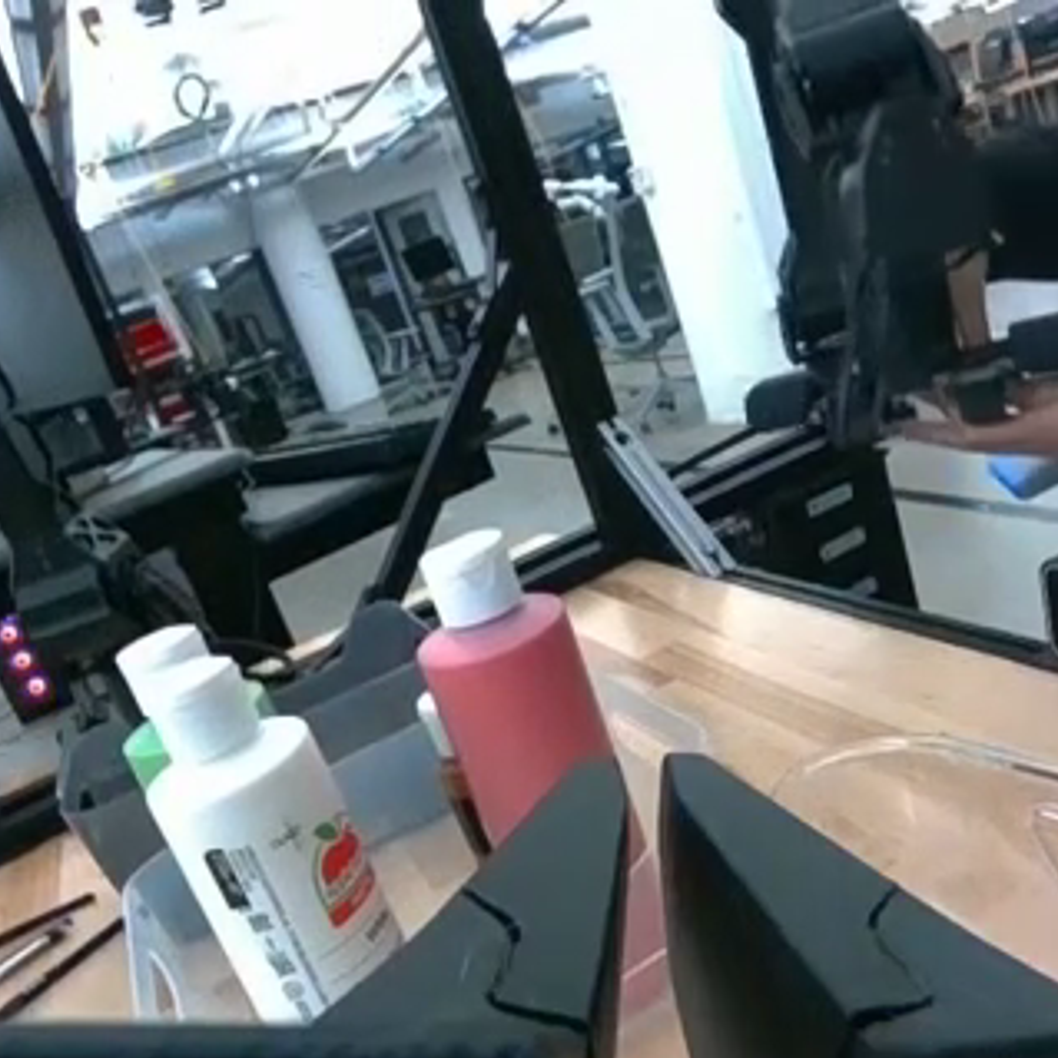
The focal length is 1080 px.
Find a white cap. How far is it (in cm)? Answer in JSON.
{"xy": [197, 701], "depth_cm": 29.3}
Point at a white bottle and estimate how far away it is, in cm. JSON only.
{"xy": [250, 810], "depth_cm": 31.4}
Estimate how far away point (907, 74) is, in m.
0.433
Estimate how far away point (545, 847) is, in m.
0.082
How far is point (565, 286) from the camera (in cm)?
80.7
